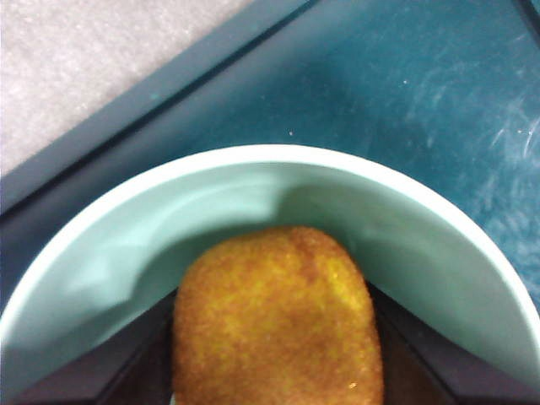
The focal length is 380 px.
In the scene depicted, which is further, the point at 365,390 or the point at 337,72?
the point at 337,72

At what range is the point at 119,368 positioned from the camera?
77 mm

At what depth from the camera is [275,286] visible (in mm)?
96

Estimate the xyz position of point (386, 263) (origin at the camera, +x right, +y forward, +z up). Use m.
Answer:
(0.034, 0.119, -0.019)

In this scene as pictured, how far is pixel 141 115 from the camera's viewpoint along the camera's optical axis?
0.135m

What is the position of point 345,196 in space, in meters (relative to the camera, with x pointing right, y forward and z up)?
(0.018, 0.102, 0.002)

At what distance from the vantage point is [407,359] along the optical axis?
8.4 cm

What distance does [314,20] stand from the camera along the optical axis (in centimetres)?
13.4

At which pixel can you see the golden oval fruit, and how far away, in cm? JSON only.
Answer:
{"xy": [278, 321], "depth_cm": 9.3}

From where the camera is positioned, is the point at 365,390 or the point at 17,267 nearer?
the point at 365,390

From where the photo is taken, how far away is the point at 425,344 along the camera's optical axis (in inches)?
3.30

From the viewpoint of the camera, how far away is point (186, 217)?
10.9 cm

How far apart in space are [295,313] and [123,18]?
0.117 metres

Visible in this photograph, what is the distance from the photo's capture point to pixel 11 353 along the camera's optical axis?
0.261 feet

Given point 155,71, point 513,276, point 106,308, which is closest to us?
point 513,276

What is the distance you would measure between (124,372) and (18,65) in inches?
4.72

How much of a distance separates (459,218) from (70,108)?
132 millimetres

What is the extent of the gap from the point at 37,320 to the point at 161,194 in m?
0.037
